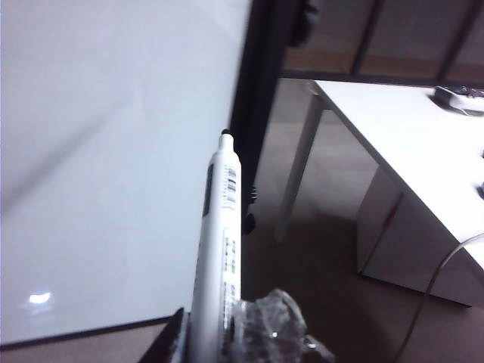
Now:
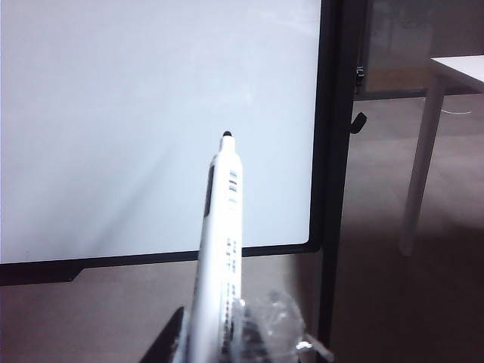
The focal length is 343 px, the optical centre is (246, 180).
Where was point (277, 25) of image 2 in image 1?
[187, 164]
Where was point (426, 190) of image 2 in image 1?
[302, 180]
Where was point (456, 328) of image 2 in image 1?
[313, 307]
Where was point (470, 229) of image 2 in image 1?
[330, 216]
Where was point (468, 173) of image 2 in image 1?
[334, 163]
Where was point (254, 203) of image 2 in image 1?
[155, 288]
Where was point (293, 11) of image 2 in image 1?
[203, 155]
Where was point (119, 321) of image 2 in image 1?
out of view
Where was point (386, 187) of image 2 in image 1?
[269, 174]
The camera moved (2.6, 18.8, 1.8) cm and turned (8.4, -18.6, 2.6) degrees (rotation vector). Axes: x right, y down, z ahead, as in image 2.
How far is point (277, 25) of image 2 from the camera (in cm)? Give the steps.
In image 1: (187, 164)
Lens distortion: small
Without the rotation = (187, 164) rotated by (-8.4, 18.6, -2.6) degrees = (300, 215)
Shift in y = 215 - 25 = 190 px
Pixels from centre = 215 - 180 = 35 px
Depth = (focal length * move down - pixels from centre * move ahead) / shift = (343 * 18.8 - 35 * 1.8) / 190 = (6448.4 - 63) / 190 = 6385.4 / 190 = 33.6 cm
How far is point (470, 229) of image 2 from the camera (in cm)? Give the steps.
In image 1: (330, 216)
Lens distortion: small
Without the rotation = (330, 216) rotated by (-8.4, 18.6, -2.6) degrees = (471, 271)
Shift in y = 271 - 229 = 42 px
Pixels from centre = 271 - 180 = 91 px
Depth = (focal length * move down - pixels from centre * move ahead) / shift = (343 * 18.8 - 91 * 1.8) / 42 = (6448.4 - 163.8) / 42 = 6284.6 / 42 = 149.6 cm
